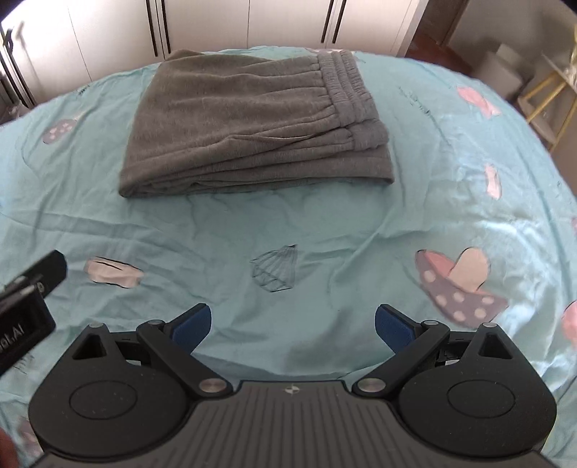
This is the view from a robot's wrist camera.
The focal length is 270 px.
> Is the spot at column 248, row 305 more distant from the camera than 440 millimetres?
no
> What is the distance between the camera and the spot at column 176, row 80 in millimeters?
309
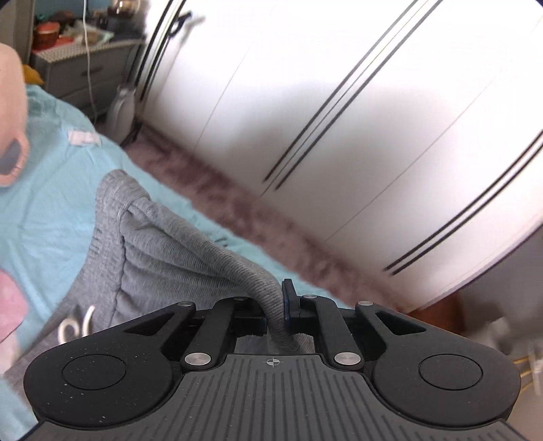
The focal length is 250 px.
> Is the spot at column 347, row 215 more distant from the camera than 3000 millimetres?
no
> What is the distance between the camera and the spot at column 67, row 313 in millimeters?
208
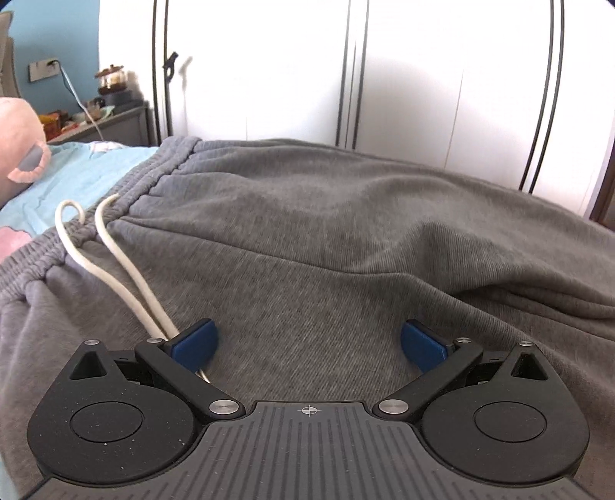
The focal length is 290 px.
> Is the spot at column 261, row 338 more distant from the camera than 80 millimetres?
yes
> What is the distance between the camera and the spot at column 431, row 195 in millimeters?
266
